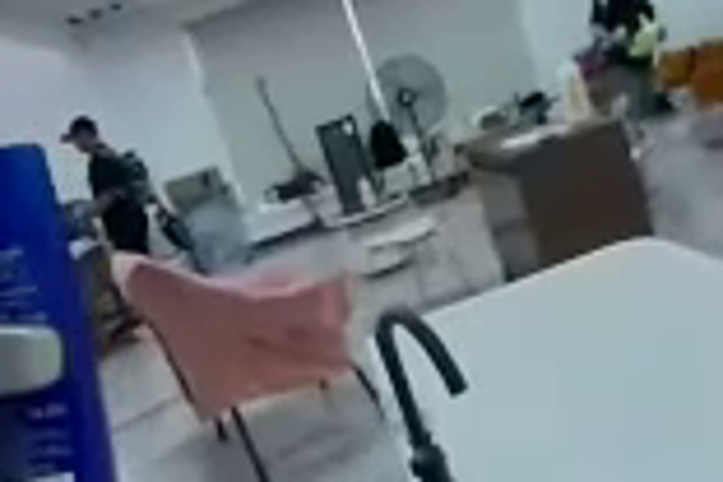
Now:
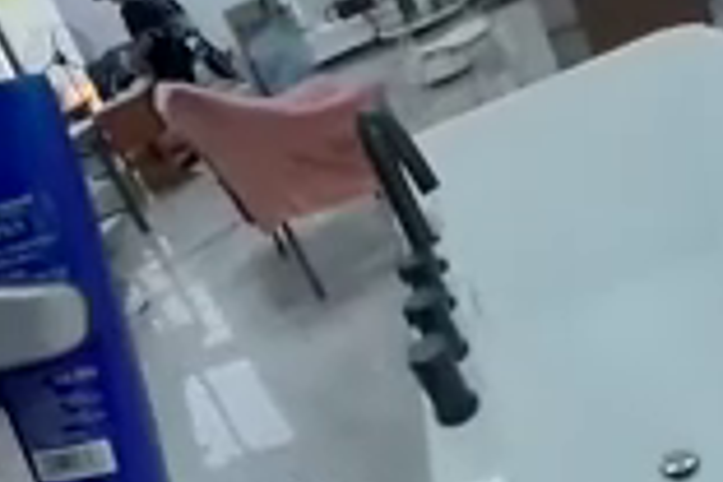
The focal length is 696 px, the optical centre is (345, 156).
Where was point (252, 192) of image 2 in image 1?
[199, 371]
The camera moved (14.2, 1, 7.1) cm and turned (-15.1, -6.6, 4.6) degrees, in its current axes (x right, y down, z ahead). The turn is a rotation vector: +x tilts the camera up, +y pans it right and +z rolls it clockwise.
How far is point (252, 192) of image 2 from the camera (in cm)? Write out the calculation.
Match in image 1: (199, 371)
Lens distortion: too large to triangulate
Depth ≈ 239.0 cm
